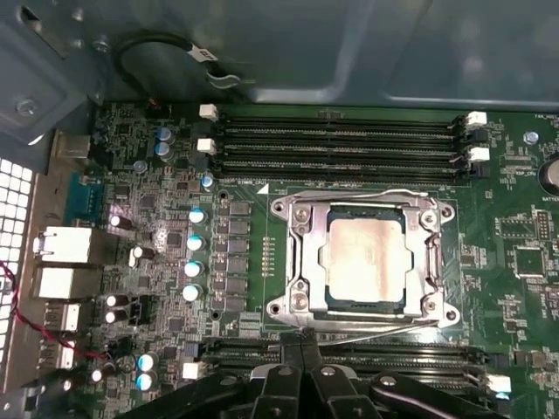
Has the closed cpu cover at [300, 230] got more than 9 centimeters of space between it and the camera?

yes

Estimate the true distance between the closed cpu cover at [300, 230] and the levers at [368, 335]. Roughly is fine. Reply in plain English.

That's roughly 7 centimeters.

does the surface at [465, 191] sit further than 9.6 centimeters away from the lens

yes

Camera-to-surface at [36, 131] range? Roughly is fine. Reply in plain English.

It's roughly 15 centimeters from the lens.

How far away does the levers at [368, 335] sit from the point where this was shot? Roughly is fine. Reply in plain English.

I'd estimate 18 centimeters.

Which of the surface at [258, 279] and the surface at [194, 377] is at the front, depth-wise? Reply in plain English.

The closer one is the surface at [194, 377].

In three-dimensional space, how far apart are the surface at [258, 279] and the surface at [194, 377]? Roughly is fine. Reply in plain English.

Approximately 6 centimeters.

